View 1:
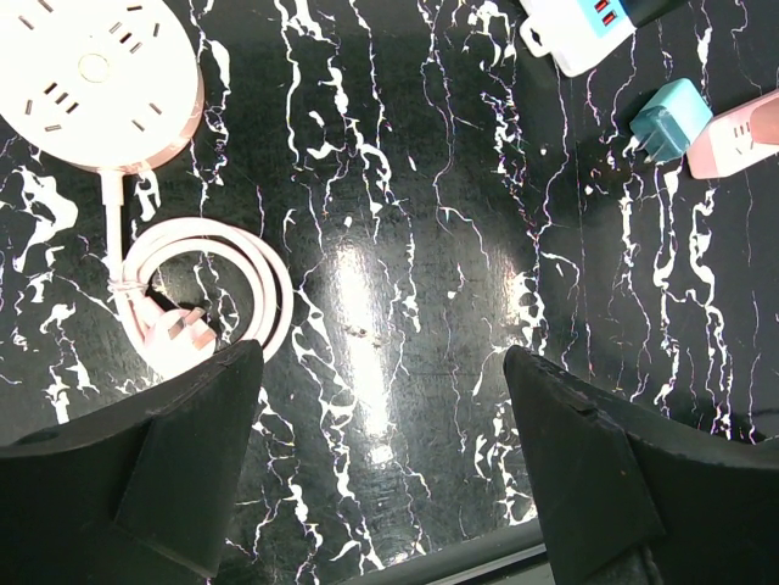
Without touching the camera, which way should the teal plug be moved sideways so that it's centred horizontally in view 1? Left
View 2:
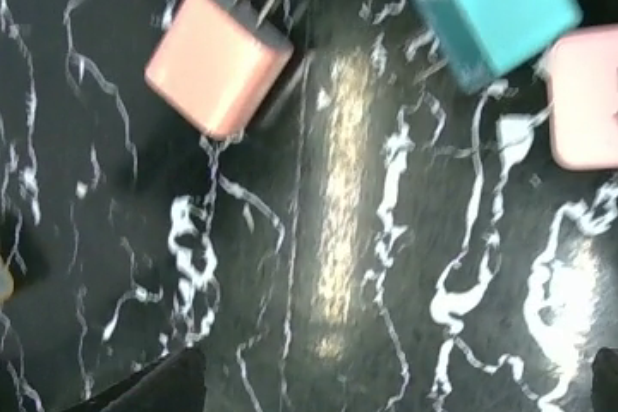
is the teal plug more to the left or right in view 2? Right
